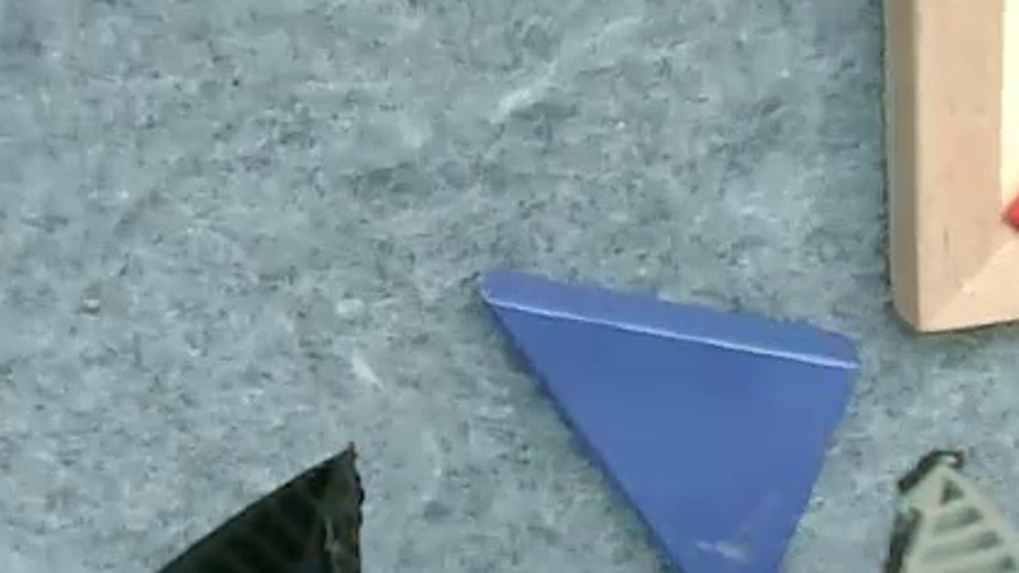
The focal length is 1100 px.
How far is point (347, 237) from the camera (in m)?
0.138
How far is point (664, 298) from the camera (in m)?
0.140
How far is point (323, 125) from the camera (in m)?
0.132
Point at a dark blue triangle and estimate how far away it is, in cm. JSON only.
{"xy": [688, 415], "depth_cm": 13.7}
